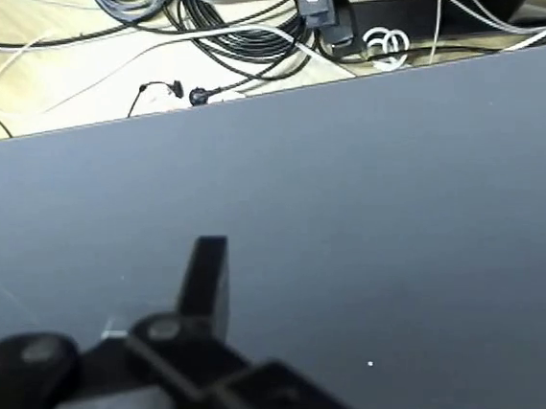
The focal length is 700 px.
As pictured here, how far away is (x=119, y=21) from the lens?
5.025ft

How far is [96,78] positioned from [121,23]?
13.4 cm

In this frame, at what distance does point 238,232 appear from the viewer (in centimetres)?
49.8

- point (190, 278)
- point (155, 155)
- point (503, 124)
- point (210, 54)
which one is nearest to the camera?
point (190, 278)

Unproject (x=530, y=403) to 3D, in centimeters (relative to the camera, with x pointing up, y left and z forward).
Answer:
(-13.2, -17.1, 46.8)

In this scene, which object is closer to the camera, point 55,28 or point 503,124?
point 503,124

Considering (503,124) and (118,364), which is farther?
(503,124)

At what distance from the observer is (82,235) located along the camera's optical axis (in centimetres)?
52.1

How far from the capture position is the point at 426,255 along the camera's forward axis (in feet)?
1.549

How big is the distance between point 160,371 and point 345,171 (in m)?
0.381

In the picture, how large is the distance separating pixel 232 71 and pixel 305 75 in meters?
0.167

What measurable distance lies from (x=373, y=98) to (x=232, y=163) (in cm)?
10.8

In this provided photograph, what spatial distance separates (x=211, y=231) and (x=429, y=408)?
19.4 cm

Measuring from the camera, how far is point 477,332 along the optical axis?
47.0 centimetres

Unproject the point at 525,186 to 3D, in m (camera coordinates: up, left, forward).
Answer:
(0.012, -0.165, 0.456)

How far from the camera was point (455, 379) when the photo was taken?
477 mm

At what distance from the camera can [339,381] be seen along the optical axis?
1.619 ft

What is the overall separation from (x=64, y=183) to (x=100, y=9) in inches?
44.56

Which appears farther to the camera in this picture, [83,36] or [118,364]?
[83,36]

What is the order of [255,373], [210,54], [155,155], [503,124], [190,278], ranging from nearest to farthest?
[255,373] < [190,278] < [503,124] < [155,155] < [210,54]

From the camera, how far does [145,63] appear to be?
154.5 cm

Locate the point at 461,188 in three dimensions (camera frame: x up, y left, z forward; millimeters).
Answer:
(11, -125, 464)

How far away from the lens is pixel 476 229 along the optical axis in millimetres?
464
